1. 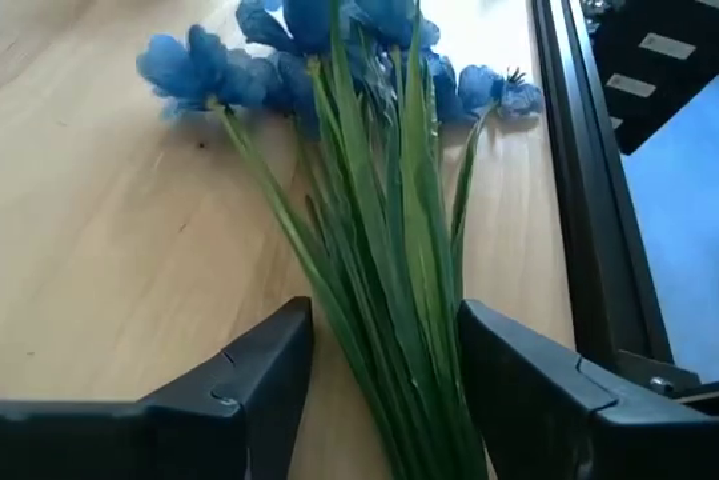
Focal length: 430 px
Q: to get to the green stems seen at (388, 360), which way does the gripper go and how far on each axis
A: Travel 3 mm to the right, 2 mm down and 14 mm back.
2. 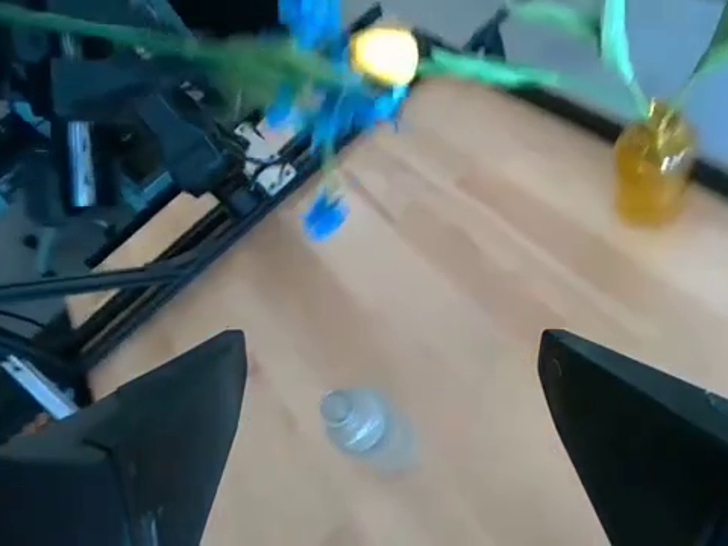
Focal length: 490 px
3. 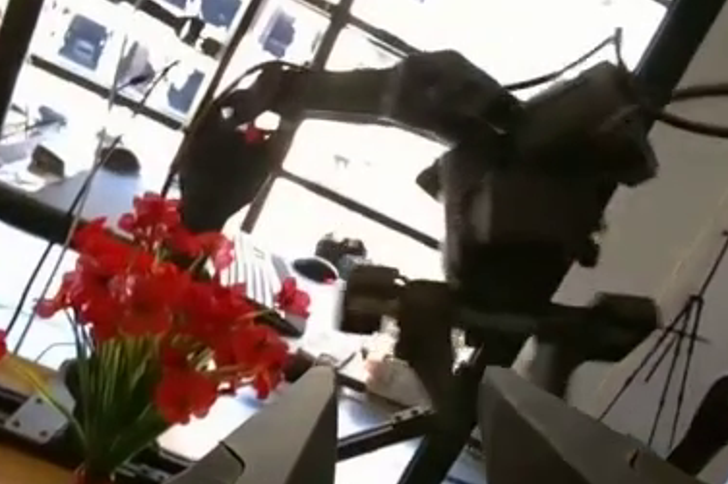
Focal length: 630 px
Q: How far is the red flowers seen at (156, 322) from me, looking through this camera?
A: Maybe 415 mm.
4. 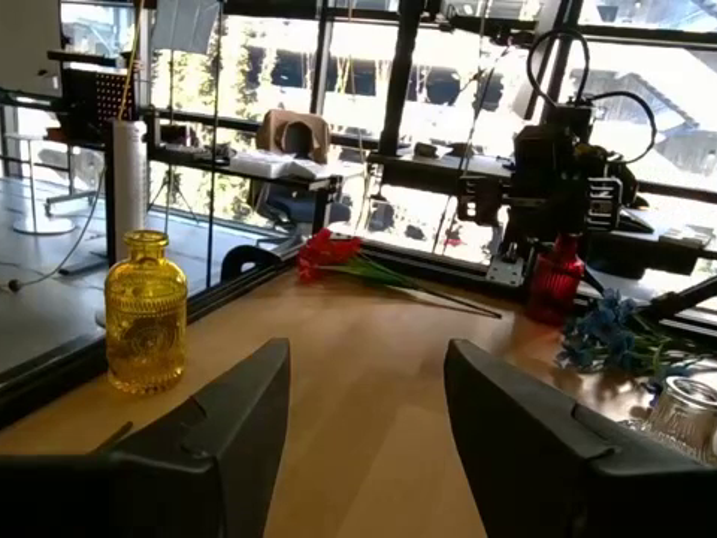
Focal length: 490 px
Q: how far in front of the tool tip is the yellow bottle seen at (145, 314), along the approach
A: Looks like 239 mm.
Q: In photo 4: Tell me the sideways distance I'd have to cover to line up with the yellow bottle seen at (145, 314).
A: 151 mm to the left, roughly.
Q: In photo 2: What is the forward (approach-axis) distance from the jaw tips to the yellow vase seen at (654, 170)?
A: Approximately 348 mm.
